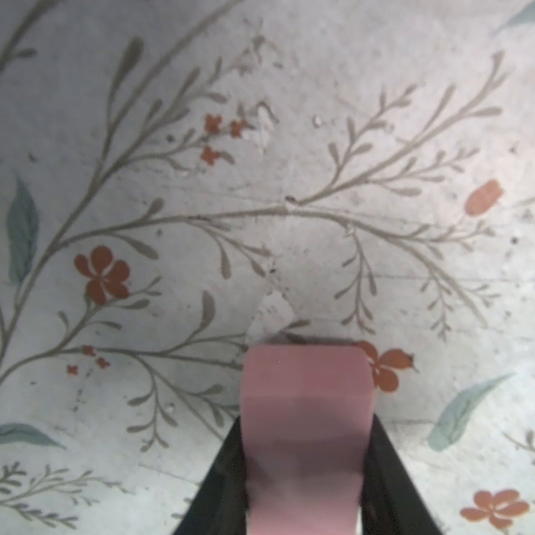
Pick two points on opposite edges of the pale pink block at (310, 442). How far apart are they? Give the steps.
Real span ~ 2.9 cm
Edge pixels: (242, 442), (368, 442)
Span in pixels = 368 - 242 = 126 px
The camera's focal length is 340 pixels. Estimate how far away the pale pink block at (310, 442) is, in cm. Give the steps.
Depth = focal length * real span / span in pixels = 340 * 2.9 / 126 = 7.8 cm
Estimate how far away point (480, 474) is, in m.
0.101
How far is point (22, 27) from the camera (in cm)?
6.8
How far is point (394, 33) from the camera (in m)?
0.063
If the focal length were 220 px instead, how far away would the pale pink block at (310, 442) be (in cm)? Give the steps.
Depth = focal length * real span / span in pixels = 220 * 2.9 / 126 = 5.1 cm
